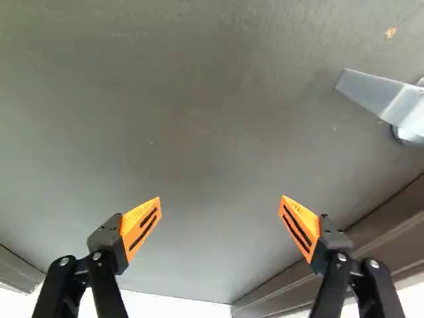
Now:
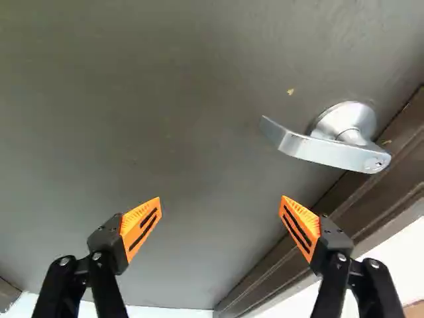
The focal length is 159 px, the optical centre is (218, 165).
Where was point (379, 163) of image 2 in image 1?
out of view
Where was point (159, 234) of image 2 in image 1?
[176, 228]
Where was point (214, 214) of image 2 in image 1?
[242, 211]
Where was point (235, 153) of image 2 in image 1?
[283, 131]
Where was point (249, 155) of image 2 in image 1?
[302, 134]
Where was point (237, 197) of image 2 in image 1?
[274, 191]
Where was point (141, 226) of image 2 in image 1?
on the gripper
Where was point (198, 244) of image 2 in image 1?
[219, 242]
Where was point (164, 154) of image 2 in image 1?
[186, 132]
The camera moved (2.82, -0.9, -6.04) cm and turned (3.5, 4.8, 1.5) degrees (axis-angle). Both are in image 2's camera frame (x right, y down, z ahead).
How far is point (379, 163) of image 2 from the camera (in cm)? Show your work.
In image 1: out of view, so can't triangulate
Estimated depth ≈ 16.7 cm
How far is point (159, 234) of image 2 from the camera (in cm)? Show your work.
In image 1: (176, 228)
Lens distortion: small
With the camera's turn undone = (176, 228) rotated by (-3.5, -4.8, -1.5) degrees = (162, 243)
Parallax in y = 243 − 234 = 9 px, too small to triangulate
Estimated depth ≈ 35.5 cm
